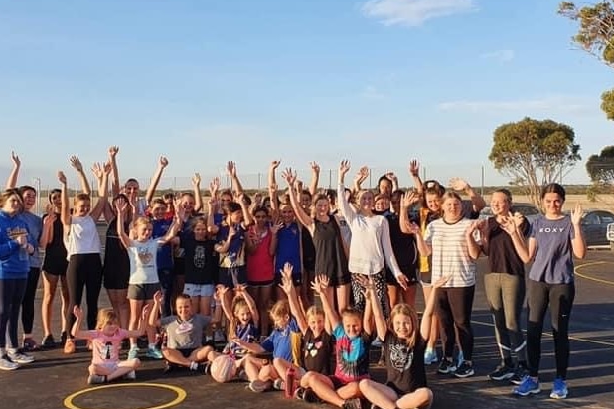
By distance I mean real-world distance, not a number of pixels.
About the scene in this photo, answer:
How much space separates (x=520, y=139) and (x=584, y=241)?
113 ft

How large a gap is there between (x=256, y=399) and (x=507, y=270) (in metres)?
2.75

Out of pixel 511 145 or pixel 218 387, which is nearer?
pixel 218 387

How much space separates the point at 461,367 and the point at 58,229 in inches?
204

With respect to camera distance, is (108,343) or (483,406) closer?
(483,406)

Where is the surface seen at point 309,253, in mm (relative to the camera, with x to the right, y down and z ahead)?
(32, 640, 8251)

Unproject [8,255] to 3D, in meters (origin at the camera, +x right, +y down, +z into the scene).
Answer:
(-3.31, 0.57, 7.07)

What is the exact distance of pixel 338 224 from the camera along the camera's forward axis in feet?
24.1

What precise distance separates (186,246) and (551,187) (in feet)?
14.2

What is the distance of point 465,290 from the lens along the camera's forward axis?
21.2ft

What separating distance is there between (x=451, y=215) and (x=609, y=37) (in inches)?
910

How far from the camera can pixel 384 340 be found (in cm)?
570

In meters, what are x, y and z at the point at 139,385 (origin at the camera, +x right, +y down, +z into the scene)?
(-1.69, 1.83, 6.40)

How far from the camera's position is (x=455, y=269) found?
650 centimetres

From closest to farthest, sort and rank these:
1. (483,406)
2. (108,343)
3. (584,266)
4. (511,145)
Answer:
(483,406)
(108,343)
(584,266)
(511,145)

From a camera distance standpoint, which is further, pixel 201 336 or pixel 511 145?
pixel 511 145

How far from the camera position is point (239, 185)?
342 inches

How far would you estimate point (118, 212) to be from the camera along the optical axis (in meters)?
7.51

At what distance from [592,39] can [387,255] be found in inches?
920

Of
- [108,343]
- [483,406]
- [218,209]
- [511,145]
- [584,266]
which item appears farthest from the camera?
[511,145]

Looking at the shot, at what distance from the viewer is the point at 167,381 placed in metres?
6.53

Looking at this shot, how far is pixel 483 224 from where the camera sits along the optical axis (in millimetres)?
6596

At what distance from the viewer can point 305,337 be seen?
6217 mm
